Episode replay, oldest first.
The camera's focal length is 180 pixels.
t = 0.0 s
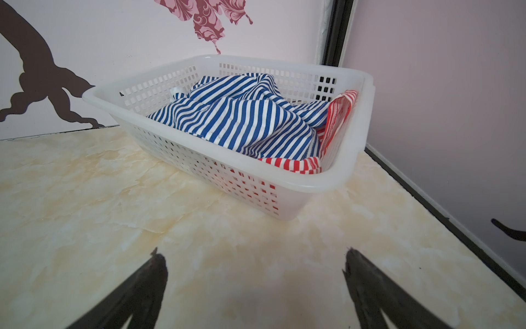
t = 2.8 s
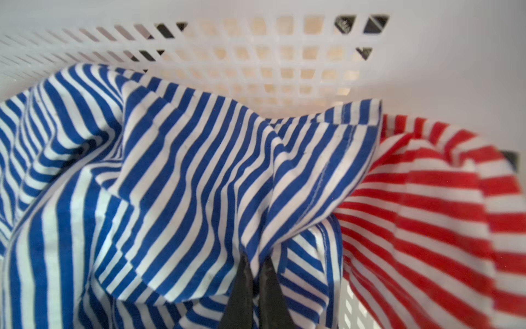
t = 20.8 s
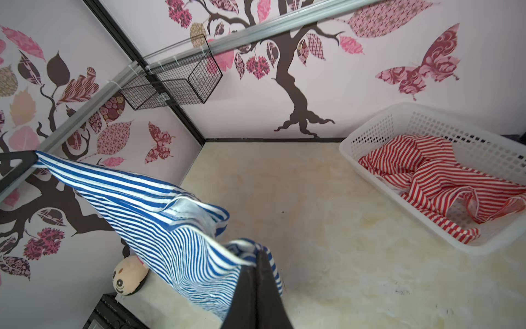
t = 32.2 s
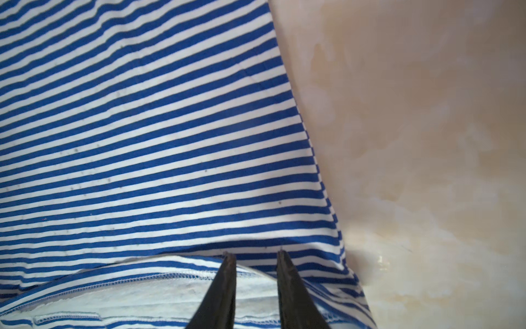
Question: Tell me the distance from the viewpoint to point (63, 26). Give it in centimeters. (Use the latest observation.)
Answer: I'd say 14.3 cm.

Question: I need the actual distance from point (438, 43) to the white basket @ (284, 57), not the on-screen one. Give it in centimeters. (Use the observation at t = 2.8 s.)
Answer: Approximately 5.3 cm.

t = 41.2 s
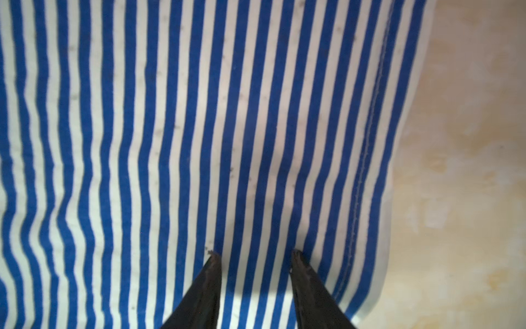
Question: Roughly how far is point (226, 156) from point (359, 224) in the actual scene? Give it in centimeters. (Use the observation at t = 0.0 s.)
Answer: Roughly 17.7 cm.

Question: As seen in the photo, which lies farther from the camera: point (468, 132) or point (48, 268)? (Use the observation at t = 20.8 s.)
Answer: Point (48, 268) is more distant.

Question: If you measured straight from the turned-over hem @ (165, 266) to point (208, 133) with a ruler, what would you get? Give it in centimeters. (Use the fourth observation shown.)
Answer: Approximately 11.0 cm.

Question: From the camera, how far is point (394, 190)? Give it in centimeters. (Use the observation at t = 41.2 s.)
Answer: Maybe 9.4 cm.

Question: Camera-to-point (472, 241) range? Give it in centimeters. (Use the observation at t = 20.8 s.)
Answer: The camera is 36.4 cm from point (472, 241).

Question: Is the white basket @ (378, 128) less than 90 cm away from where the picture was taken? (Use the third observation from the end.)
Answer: Yes

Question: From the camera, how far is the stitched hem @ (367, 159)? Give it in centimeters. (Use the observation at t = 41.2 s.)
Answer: I'd say 9.1 cm.

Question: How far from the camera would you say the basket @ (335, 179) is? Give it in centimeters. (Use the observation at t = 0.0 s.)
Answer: Its depth is about 12.2 cm.

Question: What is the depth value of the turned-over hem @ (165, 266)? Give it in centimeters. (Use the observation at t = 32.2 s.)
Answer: Estimated at 15.0 cm.

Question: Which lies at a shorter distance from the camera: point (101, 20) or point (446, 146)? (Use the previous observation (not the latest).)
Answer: Point (446, 146).

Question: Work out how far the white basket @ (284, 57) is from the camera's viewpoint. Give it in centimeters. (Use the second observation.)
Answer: Its depth is about 8.2 cm.

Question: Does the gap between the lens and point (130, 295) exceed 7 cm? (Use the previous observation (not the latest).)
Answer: Yes

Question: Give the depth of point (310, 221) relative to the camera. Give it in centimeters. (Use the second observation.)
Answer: Looks like 9.4 cm.

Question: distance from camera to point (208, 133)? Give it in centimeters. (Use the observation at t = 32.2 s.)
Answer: 12.7 cm from the camera.

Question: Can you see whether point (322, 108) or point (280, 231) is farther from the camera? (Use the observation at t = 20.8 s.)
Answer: Point (322, 108), I'd say.

